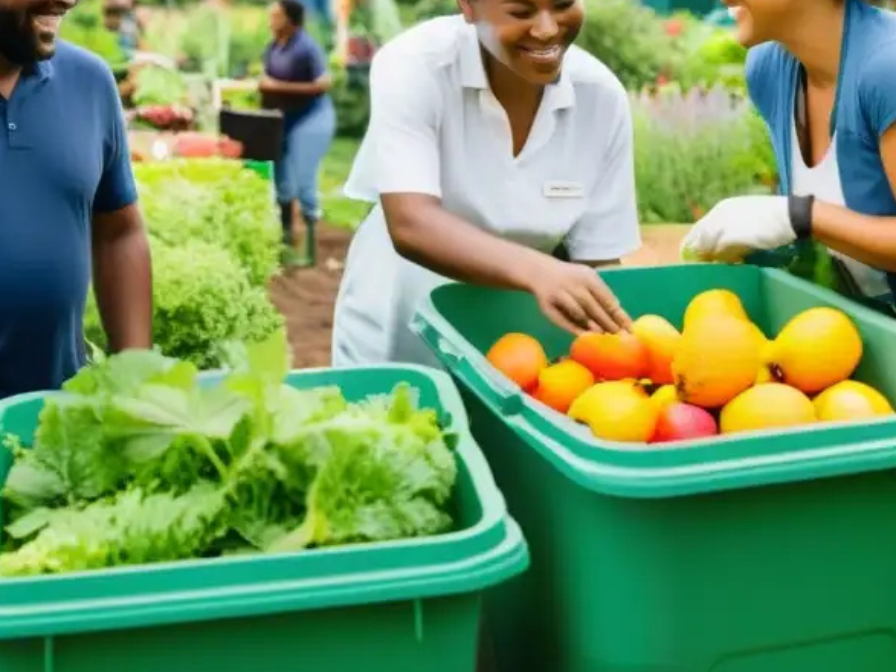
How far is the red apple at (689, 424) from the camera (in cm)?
241.8
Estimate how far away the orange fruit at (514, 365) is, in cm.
267.6
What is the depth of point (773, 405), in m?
2.406
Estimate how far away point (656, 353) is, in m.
2.645
